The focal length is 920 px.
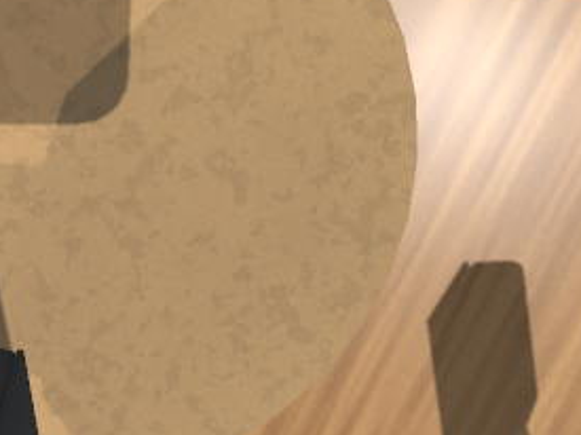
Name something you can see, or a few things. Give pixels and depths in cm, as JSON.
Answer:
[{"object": "coaster", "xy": [62, 121], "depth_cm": 12.2}]

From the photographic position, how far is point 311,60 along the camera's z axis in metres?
0.123

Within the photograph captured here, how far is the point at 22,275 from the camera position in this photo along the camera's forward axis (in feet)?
0.412

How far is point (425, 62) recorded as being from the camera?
5.06 inches

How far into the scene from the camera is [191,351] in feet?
0.426

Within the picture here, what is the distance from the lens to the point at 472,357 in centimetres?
13.8

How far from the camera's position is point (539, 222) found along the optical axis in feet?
0.442
